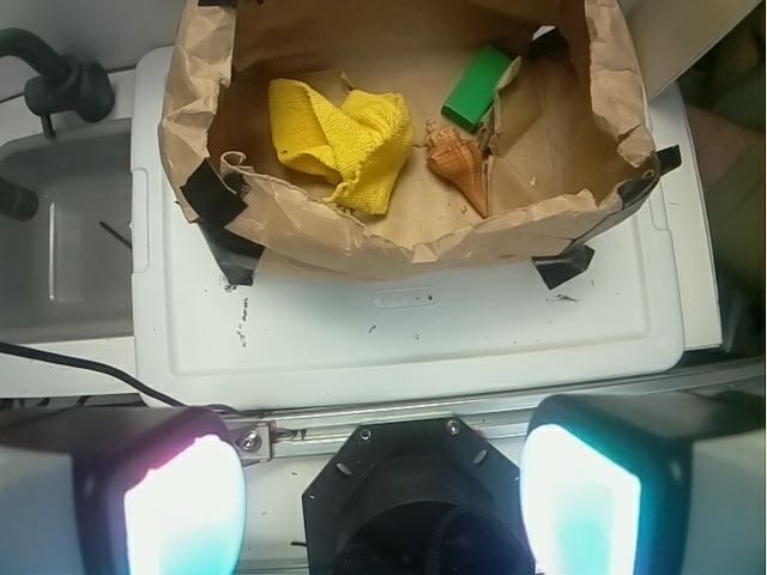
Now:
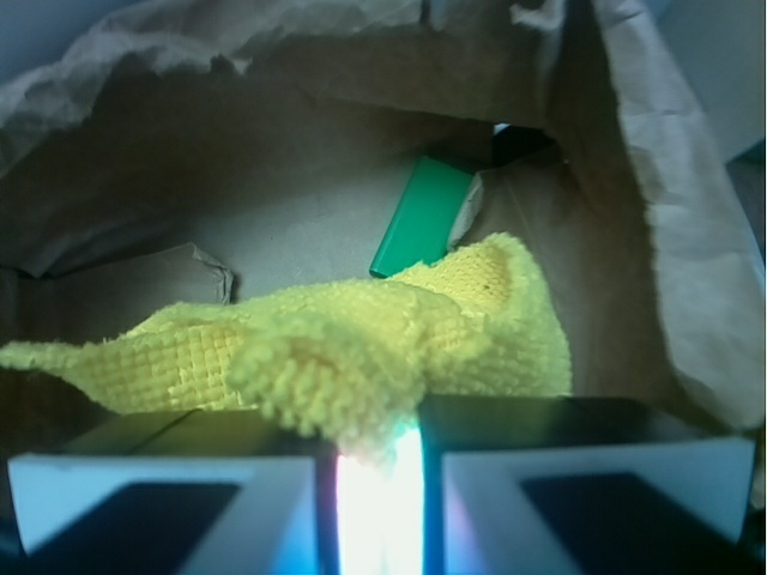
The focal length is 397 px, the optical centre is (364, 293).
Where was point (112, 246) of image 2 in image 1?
[282, 66]
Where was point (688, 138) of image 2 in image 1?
[610, 16]
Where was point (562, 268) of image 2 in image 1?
[559, 127]
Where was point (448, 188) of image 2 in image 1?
[497, 67]
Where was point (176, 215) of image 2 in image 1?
[326, 55]
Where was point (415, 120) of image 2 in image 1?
[486, 20]
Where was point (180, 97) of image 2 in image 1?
out of view
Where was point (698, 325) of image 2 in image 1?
[603, 92]
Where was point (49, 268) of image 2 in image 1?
[242, 71]
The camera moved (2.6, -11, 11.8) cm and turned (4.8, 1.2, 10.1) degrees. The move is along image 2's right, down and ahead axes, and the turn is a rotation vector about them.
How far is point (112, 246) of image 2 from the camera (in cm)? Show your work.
Same point in image 1: (282, 66)
Lens distortion: too large to triangulate
Depth ≈ 18.5 cm
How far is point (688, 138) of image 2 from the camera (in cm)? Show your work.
Same point in image 1: (610, 16)
Lens distortion: too large to triangulate
Depth ≈ 7.8 cm
